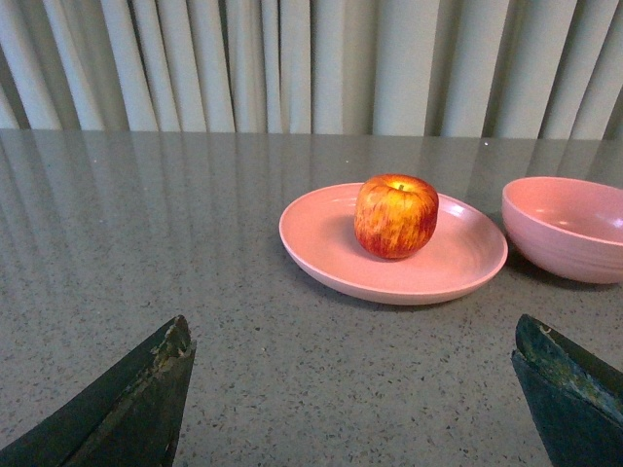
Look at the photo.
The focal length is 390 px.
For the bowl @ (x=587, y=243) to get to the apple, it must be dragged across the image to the left.
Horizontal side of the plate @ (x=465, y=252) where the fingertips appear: left
